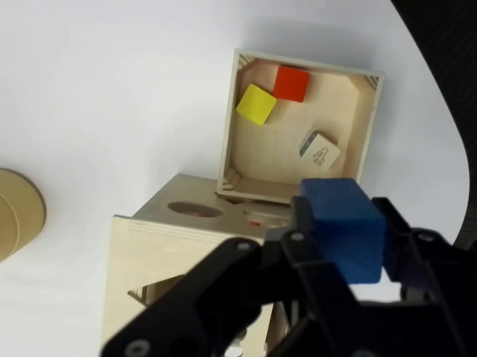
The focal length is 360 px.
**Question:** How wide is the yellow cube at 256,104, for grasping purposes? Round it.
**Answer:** Best guess: 3 cm.

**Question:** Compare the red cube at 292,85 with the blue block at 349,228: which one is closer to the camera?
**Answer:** The blue block is in front.

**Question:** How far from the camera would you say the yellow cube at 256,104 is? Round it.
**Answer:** Approximately 35 cm.

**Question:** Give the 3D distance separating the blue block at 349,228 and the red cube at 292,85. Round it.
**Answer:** Somewhere around 23 cm.

